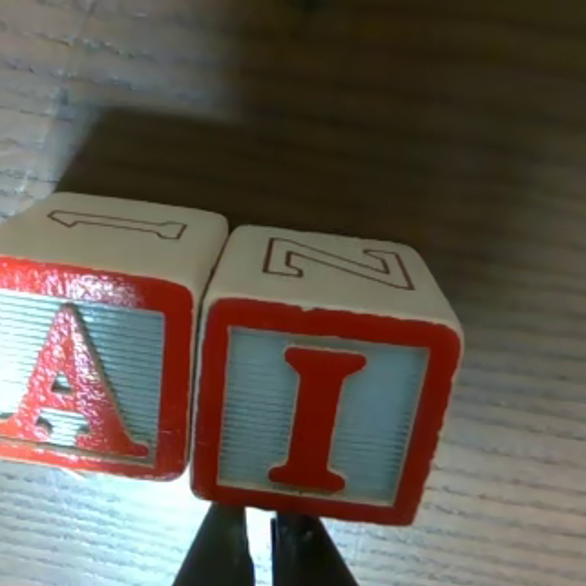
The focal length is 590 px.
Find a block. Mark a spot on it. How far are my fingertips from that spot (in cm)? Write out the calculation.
Where the fingertips would meet: at (240, 532), depth ≈ 9.5 cm
Block: at (79, 282), depth ≈ 6.8 cm
Forward = object depth − fingertip depth = 6.8 − 9.5 = -2.7 cm
Right of the fingertips ≈ -1.8 cm
Down from the fingertips ≈ -3.9 cm
Total distance = √(forward² + right² + down²) = √((-2.7)² + (-1.8)² + (-3.9)²) = 5.1 cm
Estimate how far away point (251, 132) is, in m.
0.087
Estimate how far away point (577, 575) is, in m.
0.116
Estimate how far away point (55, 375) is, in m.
0.073
